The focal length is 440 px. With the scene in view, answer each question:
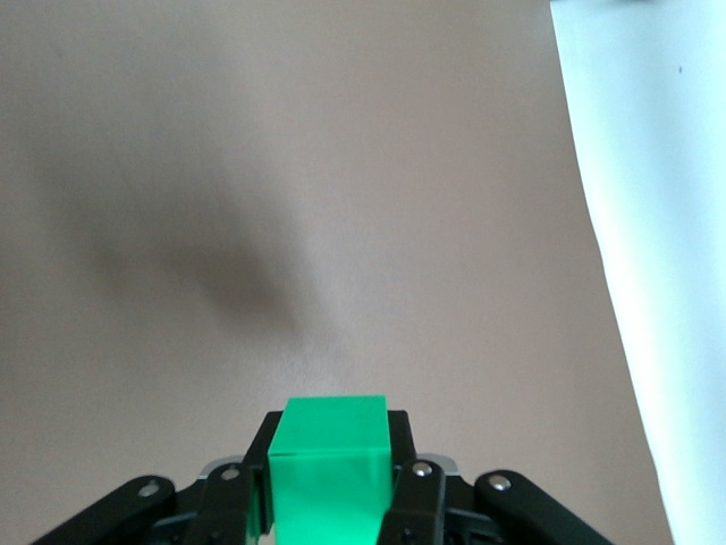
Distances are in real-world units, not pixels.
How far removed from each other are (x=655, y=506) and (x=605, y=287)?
0.624ft

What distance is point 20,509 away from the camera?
24.6cm

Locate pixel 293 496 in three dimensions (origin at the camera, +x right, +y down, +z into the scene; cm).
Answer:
(-2.0, 6.0, 11.8)

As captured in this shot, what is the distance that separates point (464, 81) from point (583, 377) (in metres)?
0.24

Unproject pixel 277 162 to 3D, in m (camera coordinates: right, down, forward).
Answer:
(-0.055, -0.069, 0.271)

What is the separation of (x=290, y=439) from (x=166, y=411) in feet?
0.57

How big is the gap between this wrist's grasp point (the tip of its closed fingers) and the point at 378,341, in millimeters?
132

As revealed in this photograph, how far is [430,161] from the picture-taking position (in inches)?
11.67

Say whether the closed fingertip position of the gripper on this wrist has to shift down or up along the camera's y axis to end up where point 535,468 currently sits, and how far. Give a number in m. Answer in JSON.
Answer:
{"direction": "down", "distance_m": 0.087}

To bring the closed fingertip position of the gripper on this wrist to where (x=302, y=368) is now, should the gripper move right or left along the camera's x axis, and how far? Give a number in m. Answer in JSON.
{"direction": "left", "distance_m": 0.030}

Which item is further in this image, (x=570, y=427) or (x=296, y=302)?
(x=570, y=427)

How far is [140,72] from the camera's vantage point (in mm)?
249

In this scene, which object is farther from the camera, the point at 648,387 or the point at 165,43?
the point at 648,387

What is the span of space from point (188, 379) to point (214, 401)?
21 mm

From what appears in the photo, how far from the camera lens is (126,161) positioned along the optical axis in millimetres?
250

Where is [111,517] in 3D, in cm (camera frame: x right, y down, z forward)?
(-5.7, 5.5, 9.8)

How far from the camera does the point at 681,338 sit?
34.1 cm

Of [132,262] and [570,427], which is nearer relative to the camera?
[132,262]

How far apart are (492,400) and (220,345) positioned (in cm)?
19.3

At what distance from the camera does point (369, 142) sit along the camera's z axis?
11.23 inches

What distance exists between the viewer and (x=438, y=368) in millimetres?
306

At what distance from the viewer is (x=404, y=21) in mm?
287

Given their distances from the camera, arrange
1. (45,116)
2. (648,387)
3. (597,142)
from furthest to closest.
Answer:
(648,387), (597,142), (45,116)

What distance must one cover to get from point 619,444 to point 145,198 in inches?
15.23

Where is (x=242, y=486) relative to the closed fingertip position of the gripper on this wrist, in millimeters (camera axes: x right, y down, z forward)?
(-20, -6, -53)

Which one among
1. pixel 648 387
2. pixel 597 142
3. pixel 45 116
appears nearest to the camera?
pixel 45 116

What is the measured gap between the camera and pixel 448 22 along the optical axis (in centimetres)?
29.4
